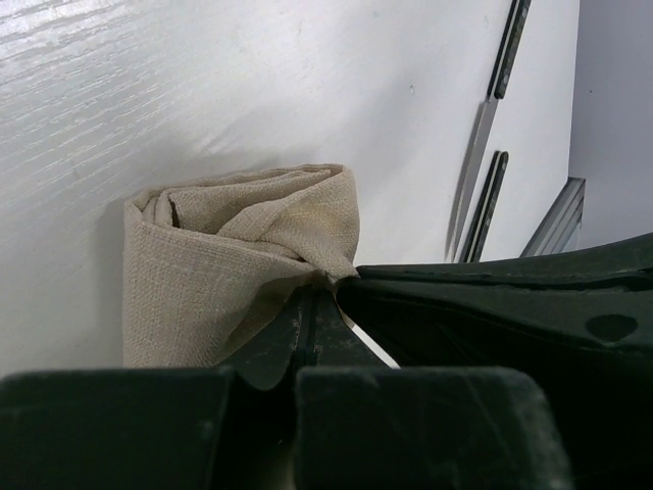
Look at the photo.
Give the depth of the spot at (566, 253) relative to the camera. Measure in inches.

About 4.2 inches.

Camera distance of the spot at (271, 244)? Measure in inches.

About 4.7 inches.

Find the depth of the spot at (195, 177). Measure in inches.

About 5.3 inches.

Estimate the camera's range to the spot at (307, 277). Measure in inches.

About 5.1 inches.

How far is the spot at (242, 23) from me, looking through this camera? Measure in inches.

About 5.3 inches.

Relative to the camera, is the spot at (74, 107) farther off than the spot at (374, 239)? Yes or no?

No.

